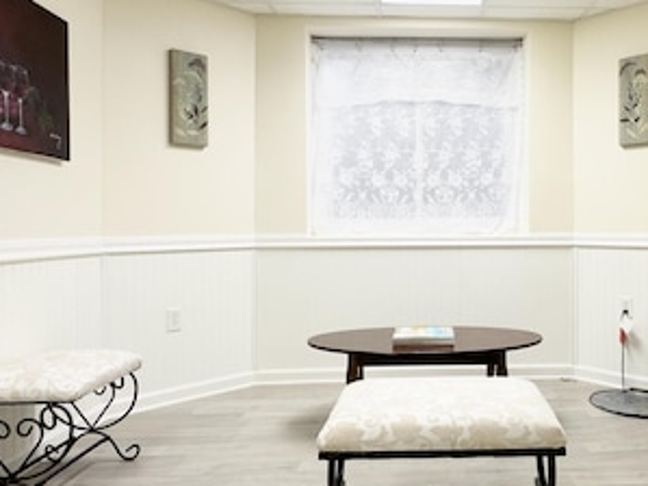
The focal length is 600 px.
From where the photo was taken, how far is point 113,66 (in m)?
3.65

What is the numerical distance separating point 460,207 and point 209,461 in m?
2.25

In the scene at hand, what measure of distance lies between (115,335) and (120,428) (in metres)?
0.52

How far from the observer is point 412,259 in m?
4.03

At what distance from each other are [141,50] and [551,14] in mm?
2537

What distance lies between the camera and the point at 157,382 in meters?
3.75

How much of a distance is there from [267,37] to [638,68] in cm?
243

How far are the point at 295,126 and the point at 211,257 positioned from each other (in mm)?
1026

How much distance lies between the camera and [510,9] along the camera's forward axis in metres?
3.68

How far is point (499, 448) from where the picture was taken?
5.48ft

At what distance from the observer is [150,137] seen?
3769 mm

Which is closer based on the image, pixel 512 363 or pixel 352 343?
pixel 352 343

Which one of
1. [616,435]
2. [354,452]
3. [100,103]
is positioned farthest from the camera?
[100,103]

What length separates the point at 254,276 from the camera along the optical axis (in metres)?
4.18

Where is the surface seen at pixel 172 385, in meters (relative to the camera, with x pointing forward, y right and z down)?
(3.81, -0.85, 0.84)

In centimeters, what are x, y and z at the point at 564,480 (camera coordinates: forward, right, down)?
(235, 101, 99)

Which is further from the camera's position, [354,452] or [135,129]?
[135,129]

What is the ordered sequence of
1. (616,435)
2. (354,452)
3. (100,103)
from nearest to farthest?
(354,452) < (616,435) < (100,103)

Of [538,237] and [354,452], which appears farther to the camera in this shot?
[538,237]

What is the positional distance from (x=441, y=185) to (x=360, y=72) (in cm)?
95

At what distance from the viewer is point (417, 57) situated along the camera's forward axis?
4092 millimetres

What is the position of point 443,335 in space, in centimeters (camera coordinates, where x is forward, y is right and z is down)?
(298, 62, 47)

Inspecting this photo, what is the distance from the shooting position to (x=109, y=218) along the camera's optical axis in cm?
365
